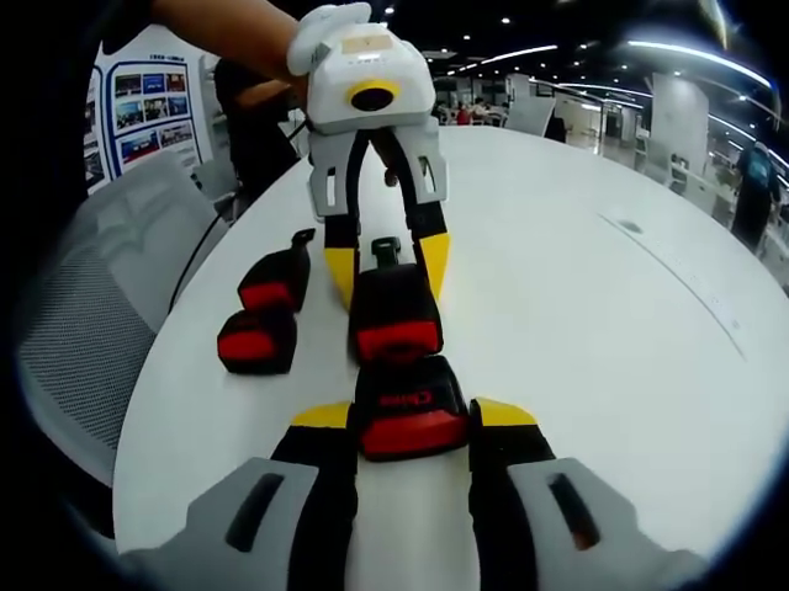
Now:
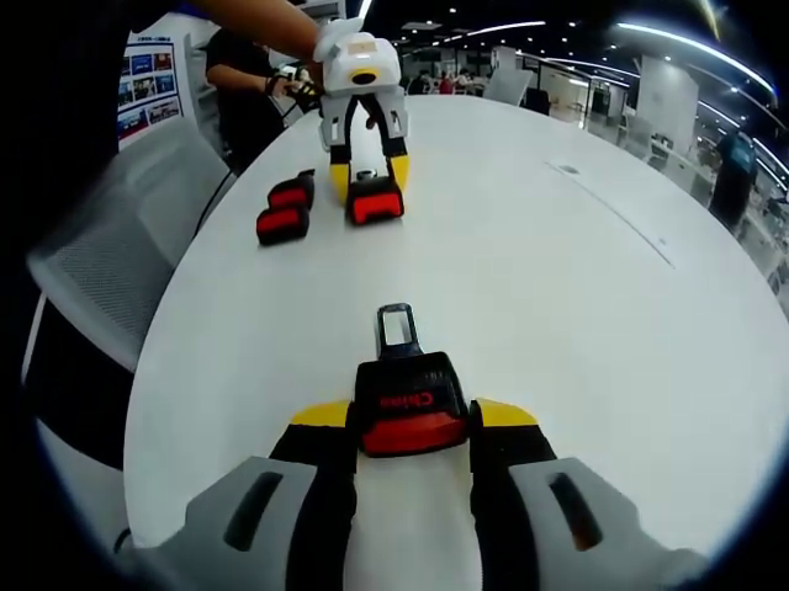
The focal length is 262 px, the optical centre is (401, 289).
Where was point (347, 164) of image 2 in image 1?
[352, 247]
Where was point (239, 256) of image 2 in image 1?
[206, 376]
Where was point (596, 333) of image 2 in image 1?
out of view
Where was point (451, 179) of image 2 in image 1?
[504, 254]
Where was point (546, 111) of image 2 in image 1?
[563, 139]
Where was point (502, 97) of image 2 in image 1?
[523, 127]
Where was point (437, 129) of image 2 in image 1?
[468, 170]
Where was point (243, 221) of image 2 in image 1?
[218, 306]
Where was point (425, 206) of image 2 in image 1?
[476, 314]
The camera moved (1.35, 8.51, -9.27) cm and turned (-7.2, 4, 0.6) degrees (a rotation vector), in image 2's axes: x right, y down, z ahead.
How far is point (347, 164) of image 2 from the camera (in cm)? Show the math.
Same point in image 1: (352, 247)
Lens distortion: too large to triangulate
Depth by eye ≈ 25.2 cm
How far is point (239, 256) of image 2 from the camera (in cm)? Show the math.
Same point in image 1: (206, 376)
Lens distortion: too large to triangulate
Depth by eye ≈ 24.0 cm
